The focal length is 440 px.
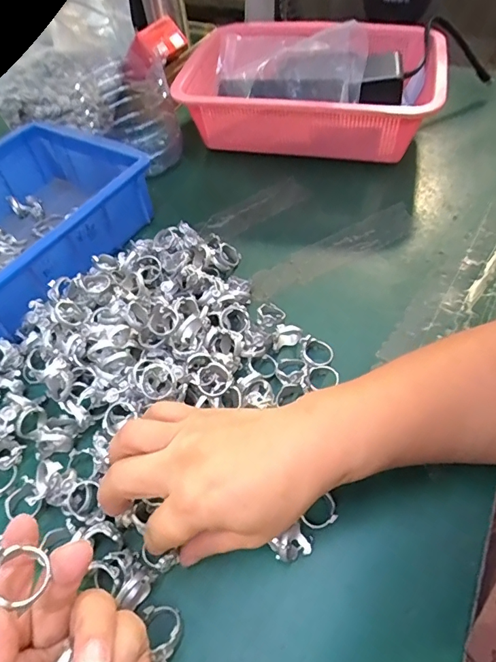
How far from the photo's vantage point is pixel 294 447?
237 mm

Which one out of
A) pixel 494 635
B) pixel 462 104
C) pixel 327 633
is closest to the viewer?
pixel 494 635

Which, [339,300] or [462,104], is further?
[462,104]

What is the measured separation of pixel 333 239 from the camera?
1.490 ft

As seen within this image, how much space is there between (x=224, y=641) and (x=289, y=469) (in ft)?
0.366

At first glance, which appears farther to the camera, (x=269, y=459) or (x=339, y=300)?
(x=339, y=300)

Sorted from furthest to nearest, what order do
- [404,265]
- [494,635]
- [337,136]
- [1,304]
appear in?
[337,136], [404,265], [1,304], [494,635]

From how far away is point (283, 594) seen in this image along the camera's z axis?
265mm

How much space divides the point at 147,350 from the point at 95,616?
196 millimetres

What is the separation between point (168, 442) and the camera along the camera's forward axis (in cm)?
24.9

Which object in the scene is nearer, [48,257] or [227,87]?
[48,257]

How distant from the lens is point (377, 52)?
0.570m

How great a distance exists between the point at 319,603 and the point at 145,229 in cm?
38.7

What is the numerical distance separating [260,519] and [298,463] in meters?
0.034

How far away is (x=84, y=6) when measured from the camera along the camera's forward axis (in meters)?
0.641

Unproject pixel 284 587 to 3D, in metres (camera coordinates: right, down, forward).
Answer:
(0.022, 0.154, 0.267)

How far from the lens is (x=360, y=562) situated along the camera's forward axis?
272 mm

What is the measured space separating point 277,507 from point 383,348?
186 millimetres

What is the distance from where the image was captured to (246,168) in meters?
0.532

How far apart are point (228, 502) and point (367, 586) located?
0.111 m

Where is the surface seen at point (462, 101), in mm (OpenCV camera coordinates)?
(289, -310, 600)

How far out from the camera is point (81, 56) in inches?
22.59

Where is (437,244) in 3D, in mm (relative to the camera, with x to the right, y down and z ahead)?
(188, -85, 442)
